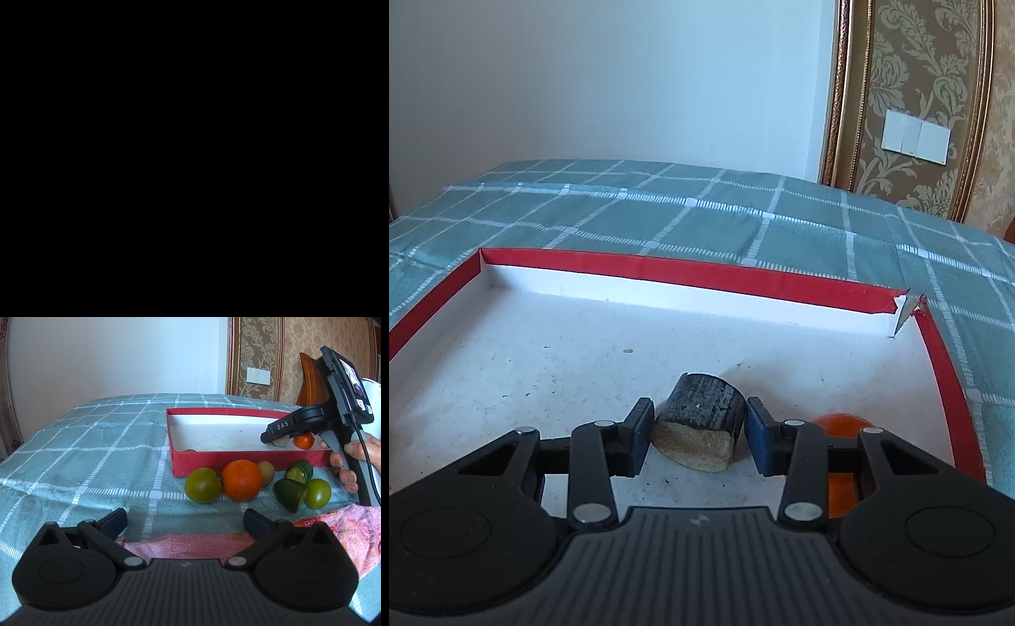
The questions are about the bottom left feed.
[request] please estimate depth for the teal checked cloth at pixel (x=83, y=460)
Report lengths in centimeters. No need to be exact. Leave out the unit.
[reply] 24
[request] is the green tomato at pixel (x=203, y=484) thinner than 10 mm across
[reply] no
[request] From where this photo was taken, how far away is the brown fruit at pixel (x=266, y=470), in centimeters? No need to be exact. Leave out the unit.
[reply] 18
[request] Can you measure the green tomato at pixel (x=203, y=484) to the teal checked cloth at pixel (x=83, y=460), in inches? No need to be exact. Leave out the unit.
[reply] 7
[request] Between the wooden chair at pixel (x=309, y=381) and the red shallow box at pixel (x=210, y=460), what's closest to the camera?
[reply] red shallow box
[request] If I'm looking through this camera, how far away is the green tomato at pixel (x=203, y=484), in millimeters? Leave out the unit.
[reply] 157
